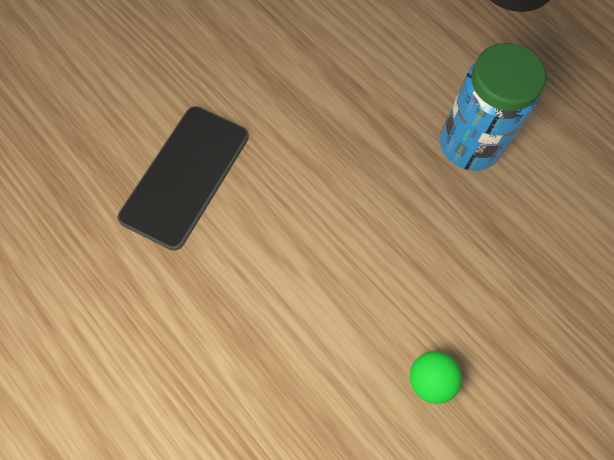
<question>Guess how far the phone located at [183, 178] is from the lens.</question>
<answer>58.2 cm.</answer>
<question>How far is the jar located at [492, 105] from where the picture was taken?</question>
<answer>49.7 cm.</answer>
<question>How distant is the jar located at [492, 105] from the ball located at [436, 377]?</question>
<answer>22.4 cm.</answer>
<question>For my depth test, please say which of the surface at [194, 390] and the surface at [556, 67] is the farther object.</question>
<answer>The surface at [556, 67].</answer>
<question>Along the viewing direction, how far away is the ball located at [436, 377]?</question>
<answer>48.8 cm.</answer>
